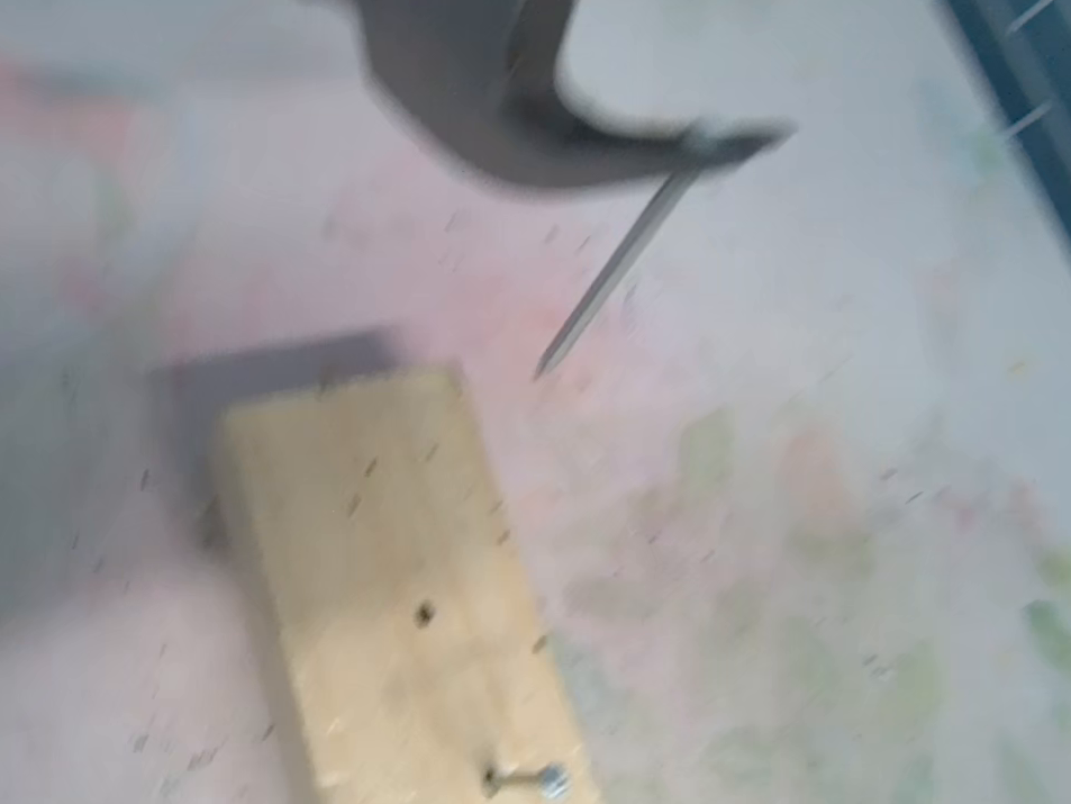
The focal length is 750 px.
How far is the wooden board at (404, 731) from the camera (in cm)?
21.3
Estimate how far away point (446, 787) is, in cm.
20.9
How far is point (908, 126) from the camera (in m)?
0.480
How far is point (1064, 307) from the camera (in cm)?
49.3
